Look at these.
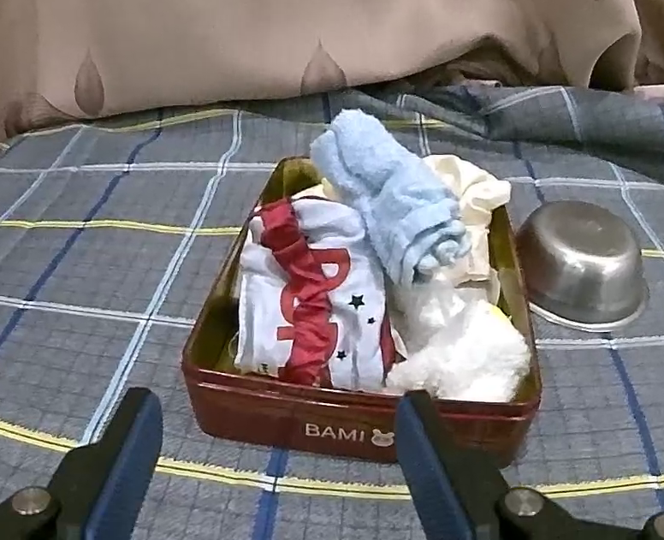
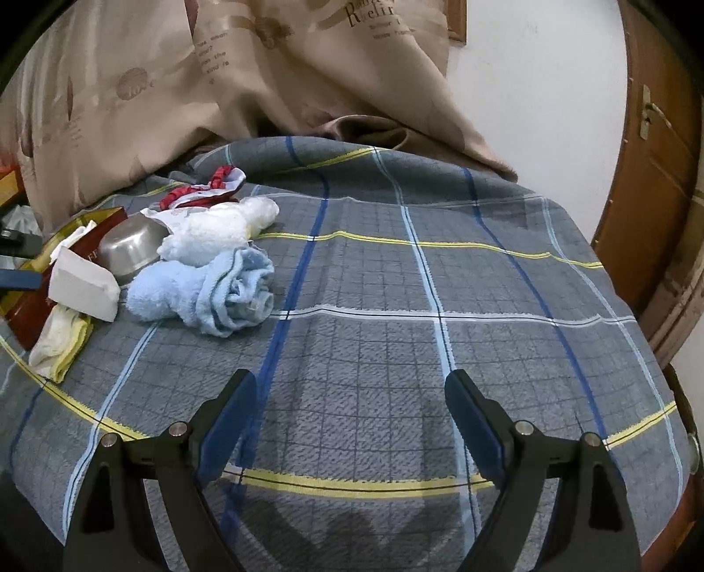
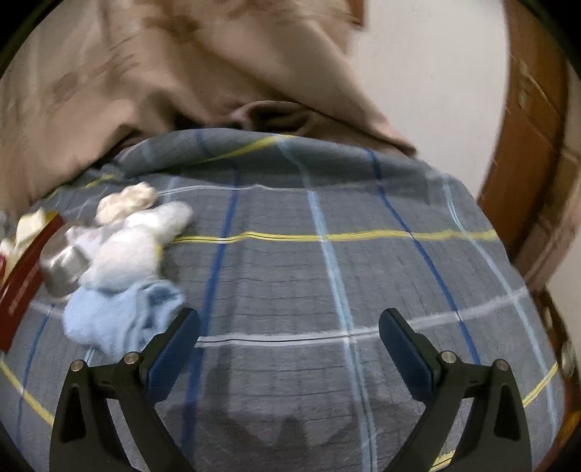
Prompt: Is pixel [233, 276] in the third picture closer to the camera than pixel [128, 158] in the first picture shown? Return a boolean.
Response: True

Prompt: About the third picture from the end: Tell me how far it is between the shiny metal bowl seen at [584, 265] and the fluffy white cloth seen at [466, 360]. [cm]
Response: Approx. 14.7 cm.

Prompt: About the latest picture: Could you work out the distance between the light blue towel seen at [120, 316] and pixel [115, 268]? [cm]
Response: Approx. 4.4 cm.

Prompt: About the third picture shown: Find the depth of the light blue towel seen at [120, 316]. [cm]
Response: Approx. 10.5 cm.

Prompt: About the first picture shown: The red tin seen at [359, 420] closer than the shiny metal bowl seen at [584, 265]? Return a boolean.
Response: True

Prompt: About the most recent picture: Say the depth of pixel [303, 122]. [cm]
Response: Approx. 31.8 cm.

